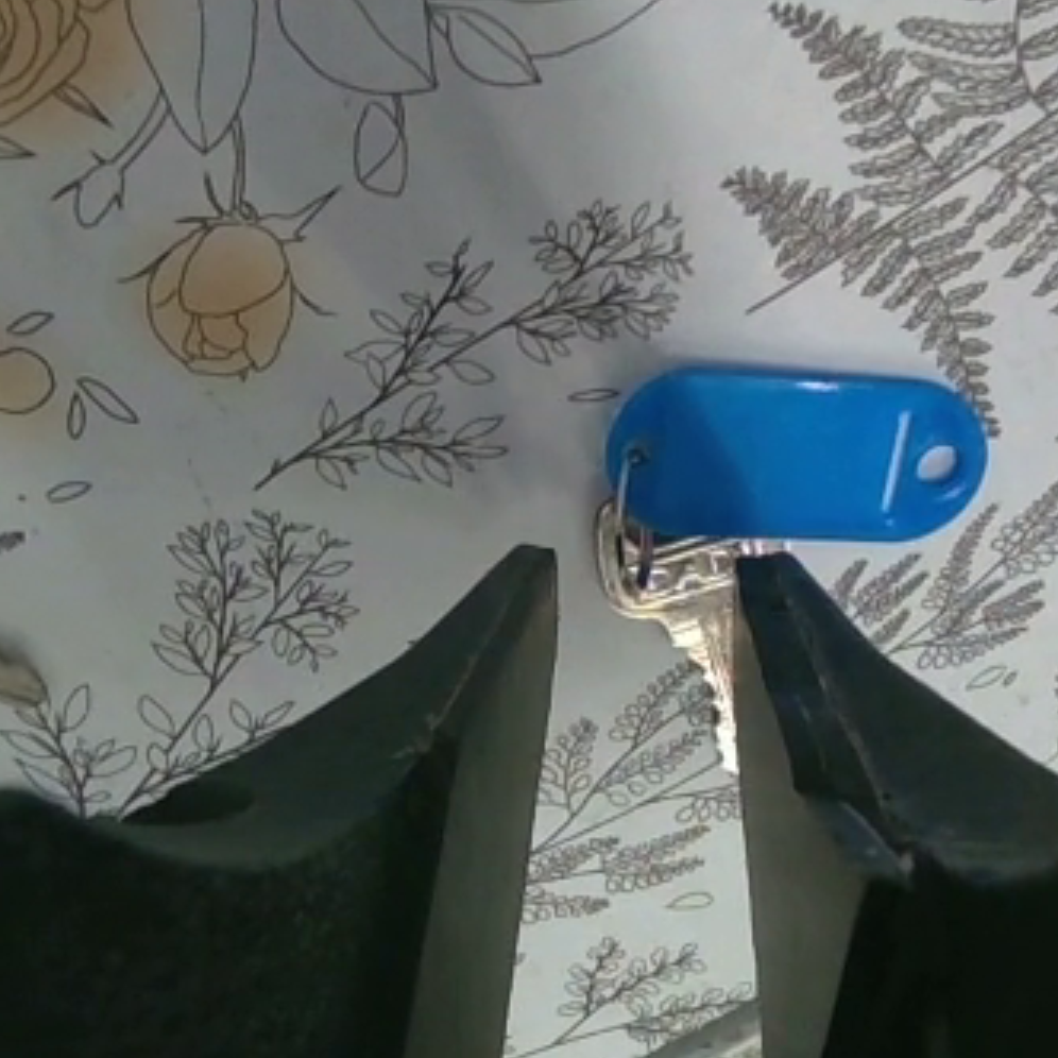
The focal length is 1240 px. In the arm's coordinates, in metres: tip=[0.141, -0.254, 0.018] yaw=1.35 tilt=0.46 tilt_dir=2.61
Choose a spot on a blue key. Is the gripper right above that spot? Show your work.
Blue key: at (740, 454)
Where the gripper would land: (625, 540)
Error right in the image ≈ 0.014 m
Error up in the image ≈ 0.012 m
Image right, in the arm's axes = (cos(yaw), sin(yaw)) = (cos(1.35), sin(1.35)) = (0.219, 0.976)
Image up, in the arm's axes = (-sin(yaw), cos(yaw)) = (-0.976, 0.219)
Move = error right × image right + error up × image up = 0.014 × (0.219, 0.976) + 0.012 × (-0.976, 0.219) = (-0.009, 0.016) m
Goal = tip + move = (0.141, -0.254) + (-0.009, 0.016) = (0.132, -0.238) m
Distance to move = √((-0.009)² + 0.016²) = 0.018 m
Lined up (within 0.02 m)? 0.018 < 0.02, so yes
